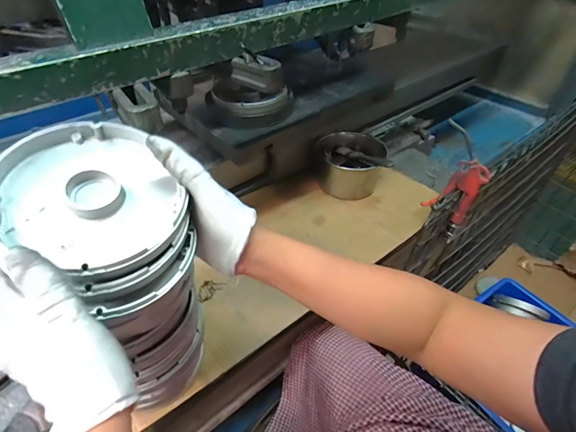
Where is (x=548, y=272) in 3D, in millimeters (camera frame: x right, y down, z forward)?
(1174, 257, 1546)

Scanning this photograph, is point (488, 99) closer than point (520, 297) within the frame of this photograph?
No

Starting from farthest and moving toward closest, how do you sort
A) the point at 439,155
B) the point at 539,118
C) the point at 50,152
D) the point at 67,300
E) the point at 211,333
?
the point at 539,118
the point at 439,155
the point at 211,333
the point at 50,152
the point at 67,300

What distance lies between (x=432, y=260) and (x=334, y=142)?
0.39 meters

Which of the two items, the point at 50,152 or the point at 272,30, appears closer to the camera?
the point at 50,152

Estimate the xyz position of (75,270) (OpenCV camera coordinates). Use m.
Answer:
(-0.141, 0.037, 0.229)

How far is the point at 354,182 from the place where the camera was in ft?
2.32

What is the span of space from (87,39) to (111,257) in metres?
0.20

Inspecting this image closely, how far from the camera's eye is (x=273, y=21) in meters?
0.40

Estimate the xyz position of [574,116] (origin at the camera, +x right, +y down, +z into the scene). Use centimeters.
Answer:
(99.7, -34.7, 119.4)

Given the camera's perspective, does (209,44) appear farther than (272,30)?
No

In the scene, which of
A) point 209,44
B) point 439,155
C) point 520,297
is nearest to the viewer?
point 209,44

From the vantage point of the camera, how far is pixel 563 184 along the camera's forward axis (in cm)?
129.8

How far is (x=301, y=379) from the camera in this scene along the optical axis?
68.0cm

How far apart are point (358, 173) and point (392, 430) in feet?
1.43

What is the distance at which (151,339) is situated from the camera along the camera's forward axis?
0.34 m

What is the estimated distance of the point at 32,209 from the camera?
25.8 cm

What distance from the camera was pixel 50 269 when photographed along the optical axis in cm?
20.3

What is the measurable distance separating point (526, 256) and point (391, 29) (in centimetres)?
140.8

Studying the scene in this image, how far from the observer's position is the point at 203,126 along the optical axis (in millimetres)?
618

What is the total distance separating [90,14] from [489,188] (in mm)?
812

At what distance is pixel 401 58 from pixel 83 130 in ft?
4.31

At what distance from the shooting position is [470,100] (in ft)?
4.53
